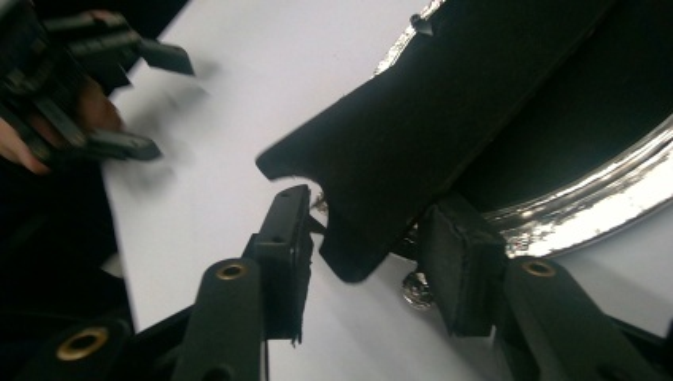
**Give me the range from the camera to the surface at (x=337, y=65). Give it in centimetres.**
~20.1 cm

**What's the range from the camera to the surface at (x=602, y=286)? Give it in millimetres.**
~92 mm

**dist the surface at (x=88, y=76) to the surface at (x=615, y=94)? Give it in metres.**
~0.326 m

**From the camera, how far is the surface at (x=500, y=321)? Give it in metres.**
~0.066 m

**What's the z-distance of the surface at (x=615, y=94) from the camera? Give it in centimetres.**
~11.0 cm

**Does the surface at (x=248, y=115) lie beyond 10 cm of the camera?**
yes

